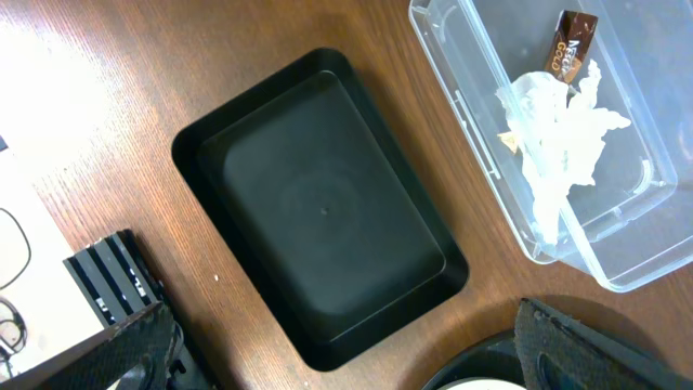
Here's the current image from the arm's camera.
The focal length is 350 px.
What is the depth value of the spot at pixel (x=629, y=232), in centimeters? 36.2
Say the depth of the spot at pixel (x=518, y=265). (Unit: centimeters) 38.9
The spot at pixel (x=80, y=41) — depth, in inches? 13.4
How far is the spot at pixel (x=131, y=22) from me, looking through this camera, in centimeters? 34.4
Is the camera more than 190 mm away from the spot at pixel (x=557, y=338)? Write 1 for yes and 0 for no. 0
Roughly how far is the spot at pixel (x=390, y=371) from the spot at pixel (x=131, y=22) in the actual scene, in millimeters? 449
